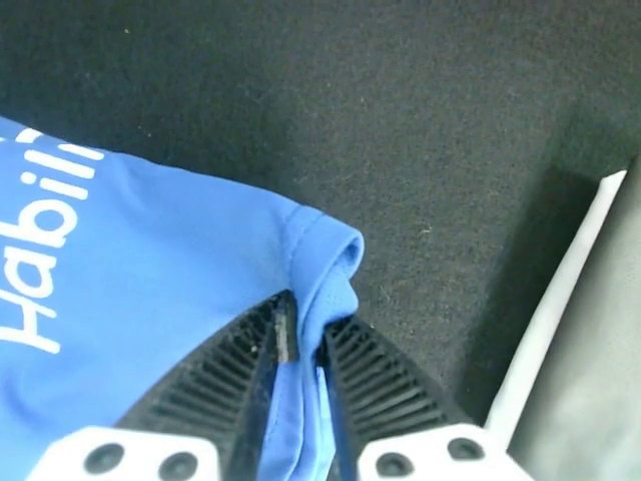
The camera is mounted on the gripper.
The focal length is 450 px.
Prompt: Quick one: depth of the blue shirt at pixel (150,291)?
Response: 0.149 metres

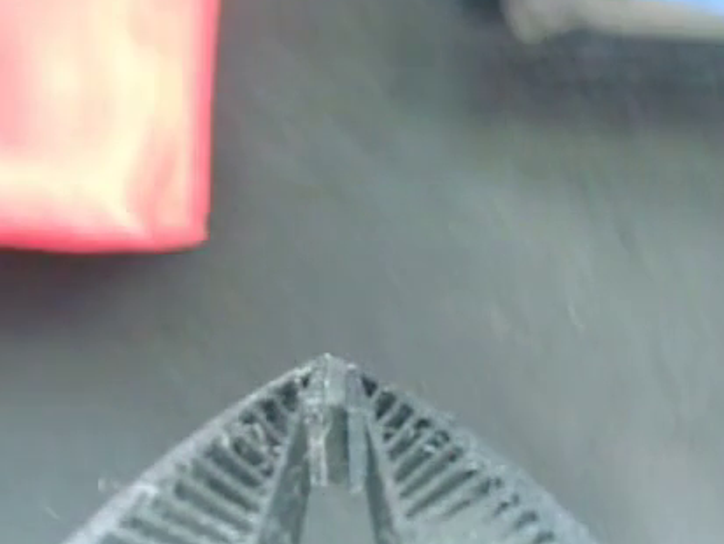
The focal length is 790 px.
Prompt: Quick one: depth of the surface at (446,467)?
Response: 0.107 metres

